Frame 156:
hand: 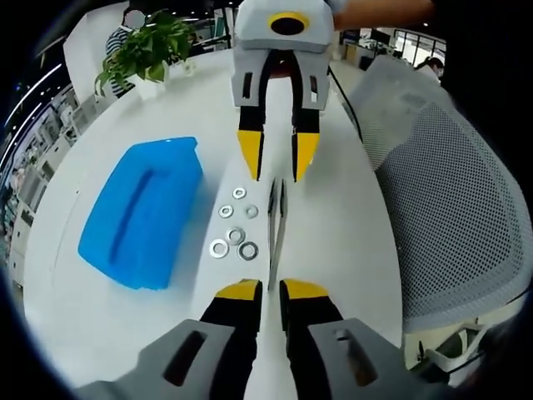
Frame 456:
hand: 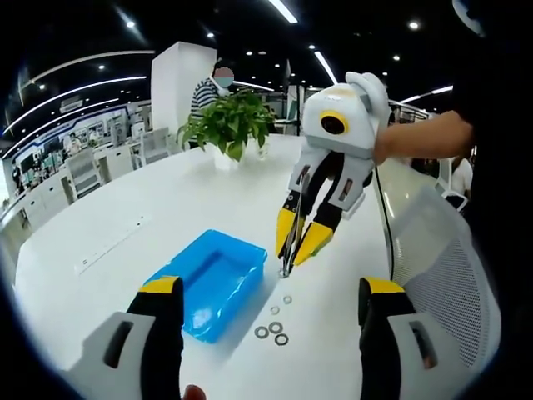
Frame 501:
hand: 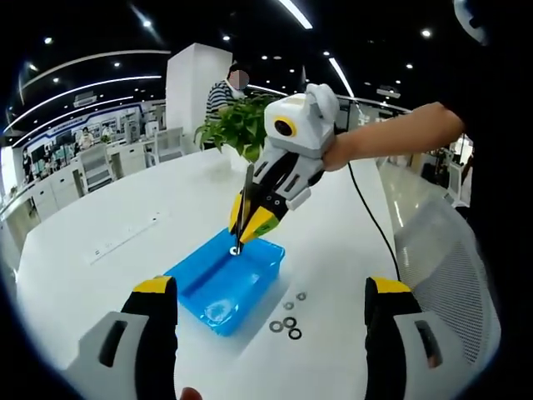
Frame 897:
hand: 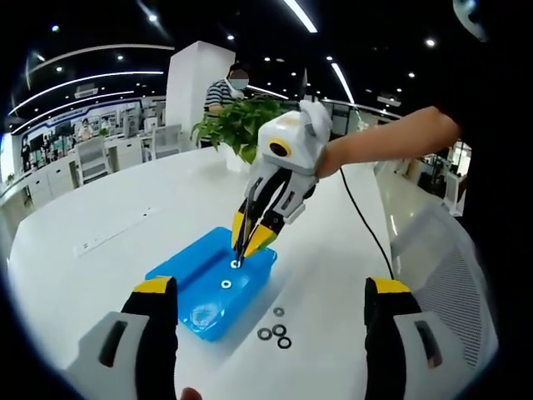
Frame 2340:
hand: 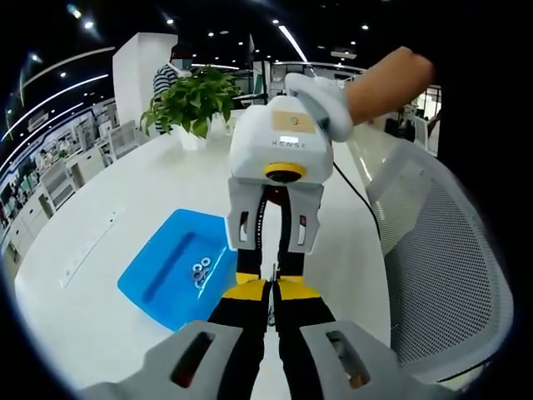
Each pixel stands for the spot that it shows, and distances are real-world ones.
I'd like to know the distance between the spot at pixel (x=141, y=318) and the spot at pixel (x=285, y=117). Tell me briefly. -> Roughly 28.9 centimetres.
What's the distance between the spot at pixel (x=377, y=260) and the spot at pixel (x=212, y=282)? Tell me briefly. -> roughly 24.1 centimetres
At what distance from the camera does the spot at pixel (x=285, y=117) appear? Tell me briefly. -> Depth: 9.5 centimetres.
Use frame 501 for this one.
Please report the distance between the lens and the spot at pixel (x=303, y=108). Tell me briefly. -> 15.9 centimetres or so.
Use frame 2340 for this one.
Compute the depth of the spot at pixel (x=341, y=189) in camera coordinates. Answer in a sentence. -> The camera is 39.5 centimetres from the spot at pixel (x=341, y=189).
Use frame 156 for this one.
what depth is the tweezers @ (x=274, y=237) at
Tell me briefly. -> Estimated at 16.6 centimetres.
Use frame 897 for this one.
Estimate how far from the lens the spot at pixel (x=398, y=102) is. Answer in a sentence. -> I'd say 374.4 centimetres.
